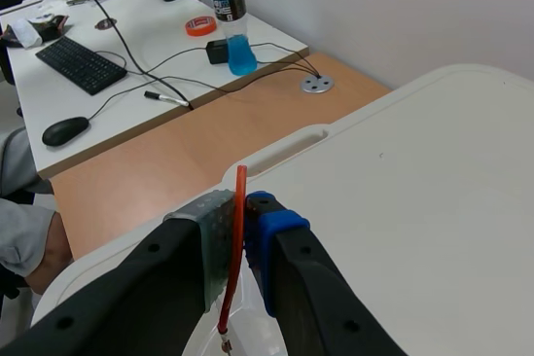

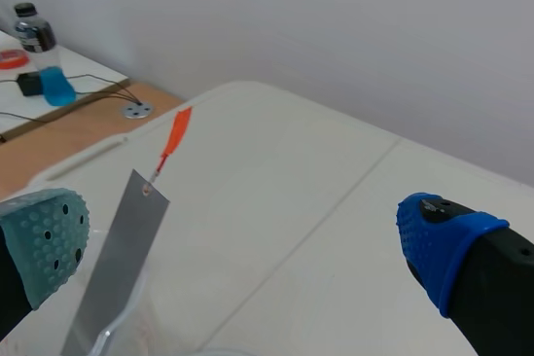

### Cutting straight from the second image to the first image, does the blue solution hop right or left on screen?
right

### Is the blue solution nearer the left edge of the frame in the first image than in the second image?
no

